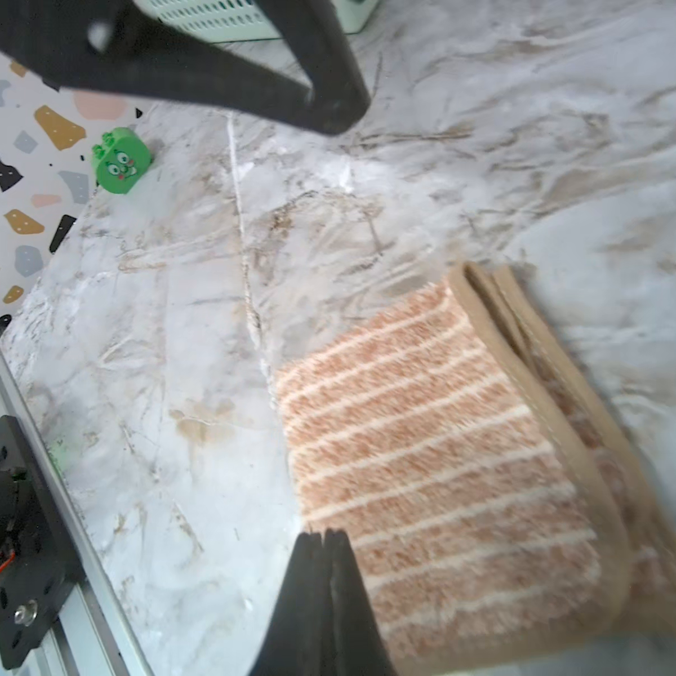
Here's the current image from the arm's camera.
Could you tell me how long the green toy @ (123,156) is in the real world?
6.1 centimetres

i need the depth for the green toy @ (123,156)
39.8 centimetres

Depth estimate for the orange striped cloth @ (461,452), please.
15.6 centimetres

